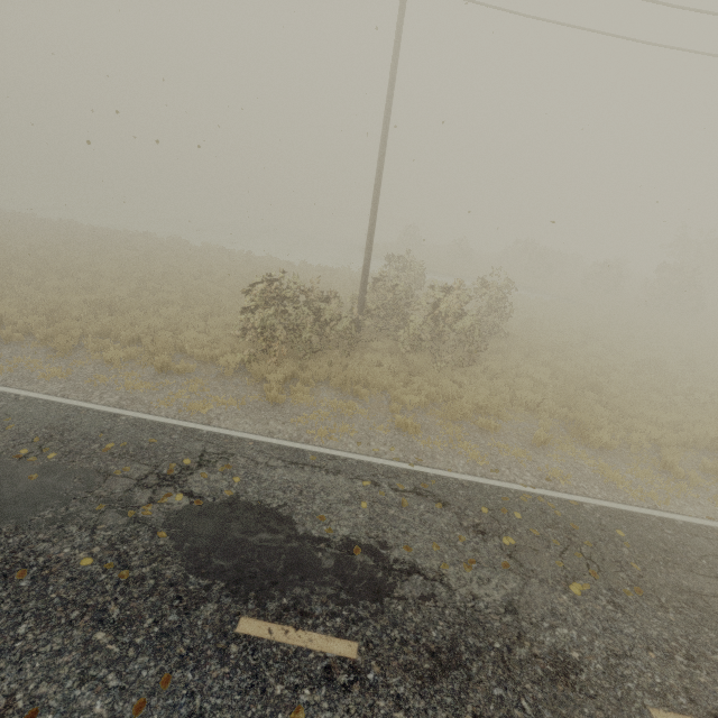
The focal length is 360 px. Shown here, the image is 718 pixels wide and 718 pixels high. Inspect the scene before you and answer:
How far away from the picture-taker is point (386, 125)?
39.3 feet

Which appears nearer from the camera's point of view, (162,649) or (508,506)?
(162,649)

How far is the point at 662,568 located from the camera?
6059 mm

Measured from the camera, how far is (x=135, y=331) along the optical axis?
1174 cm

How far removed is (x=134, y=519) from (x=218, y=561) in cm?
159

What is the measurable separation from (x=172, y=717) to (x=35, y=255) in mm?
22900

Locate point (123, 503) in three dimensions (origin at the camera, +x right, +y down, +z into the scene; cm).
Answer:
(-383, 235, 585)

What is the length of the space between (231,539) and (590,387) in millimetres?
12151

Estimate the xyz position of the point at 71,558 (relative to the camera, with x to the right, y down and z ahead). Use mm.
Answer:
(-3964, 2743, 4945)

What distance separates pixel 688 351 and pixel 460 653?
2083cm

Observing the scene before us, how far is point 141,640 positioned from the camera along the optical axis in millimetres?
4207

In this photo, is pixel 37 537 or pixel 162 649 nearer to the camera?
pixel 162 649

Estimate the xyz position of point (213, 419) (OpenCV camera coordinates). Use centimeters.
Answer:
(-344, 142, 850)

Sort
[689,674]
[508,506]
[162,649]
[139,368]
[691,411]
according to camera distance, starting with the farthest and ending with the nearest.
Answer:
[691,411], [139,368], [508,506], [689,674], [162,649]

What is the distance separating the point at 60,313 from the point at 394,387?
11.3 meters

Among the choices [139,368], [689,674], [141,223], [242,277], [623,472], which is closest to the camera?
[689,674]

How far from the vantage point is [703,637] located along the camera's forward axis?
16.6ft

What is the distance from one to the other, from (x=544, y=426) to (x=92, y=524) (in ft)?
33.2

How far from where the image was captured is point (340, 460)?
7543 mm
